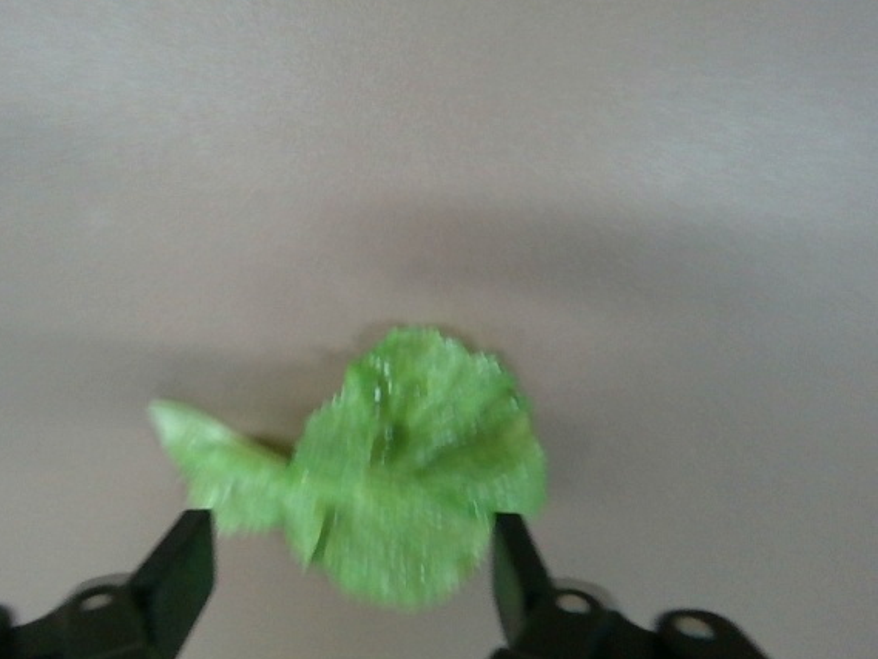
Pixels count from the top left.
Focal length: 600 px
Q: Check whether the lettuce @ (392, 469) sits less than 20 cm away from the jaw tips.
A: Yep
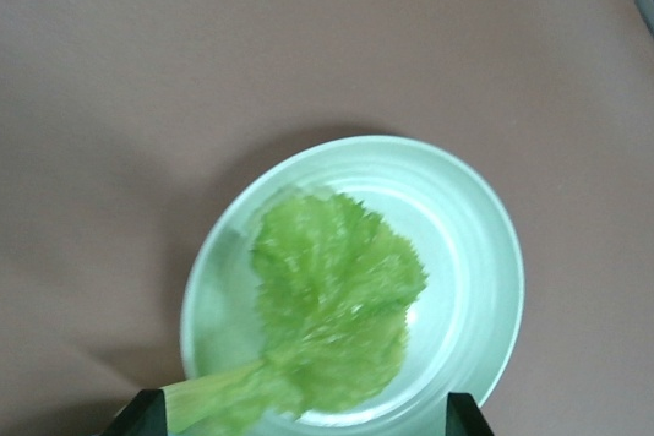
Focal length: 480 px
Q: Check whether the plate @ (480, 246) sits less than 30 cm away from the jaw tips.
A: Yep
